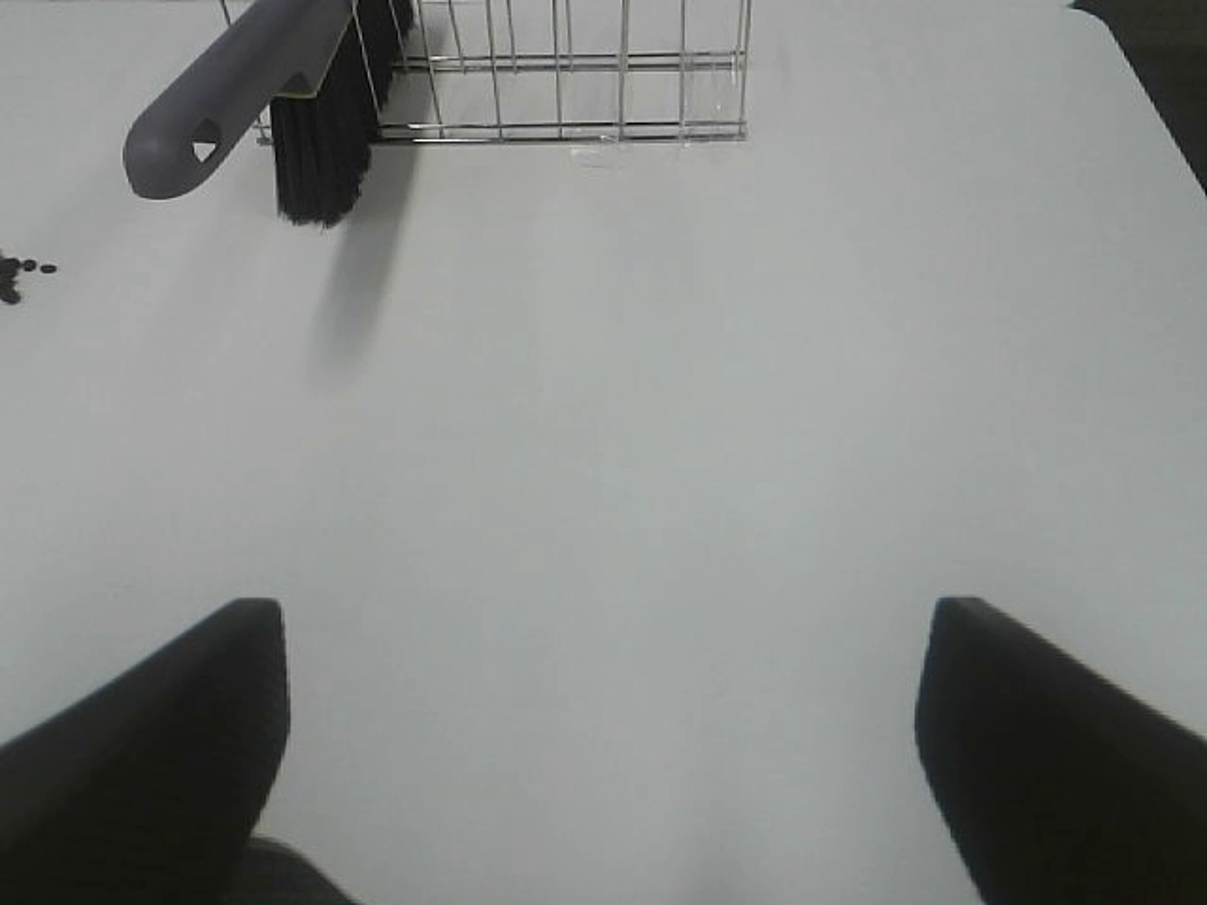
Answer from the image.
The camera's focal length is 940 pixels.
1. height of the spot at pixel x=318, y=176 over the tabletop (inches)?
1.0 in
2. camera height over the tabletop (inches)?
13.6 in
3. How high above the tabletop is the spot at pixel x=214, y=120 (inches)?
5.0 in
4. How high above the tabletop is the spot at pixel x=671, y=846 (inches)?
0.0 in
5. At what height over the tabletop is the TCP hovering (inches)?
9.1 in
